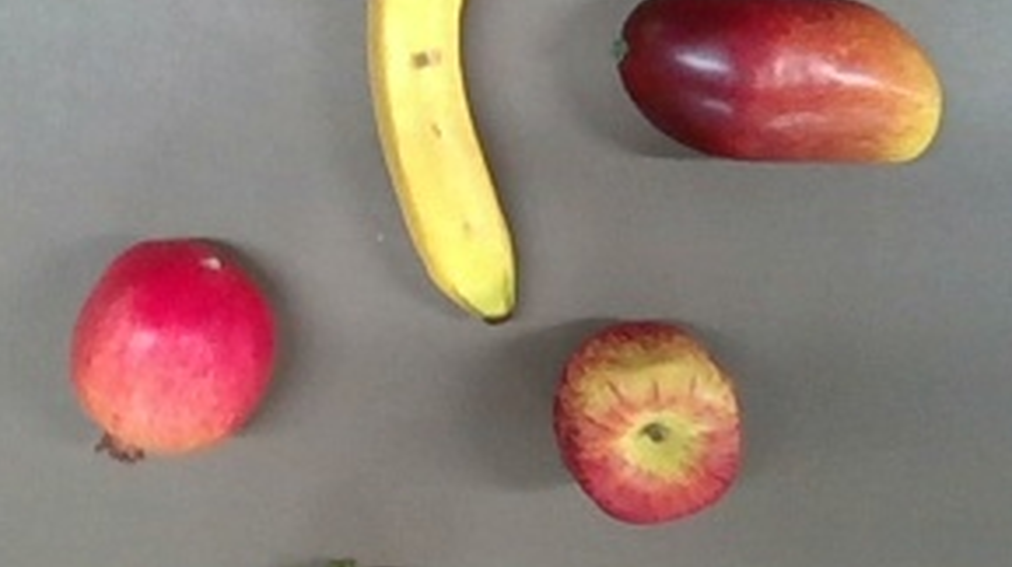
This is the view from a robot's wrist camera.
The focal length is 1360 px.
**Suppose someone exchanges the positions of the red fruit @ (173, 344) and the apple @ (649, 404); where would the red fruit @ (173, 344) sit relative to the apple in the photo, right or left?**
Right

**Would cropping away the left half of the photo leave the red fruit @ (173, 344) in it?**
No

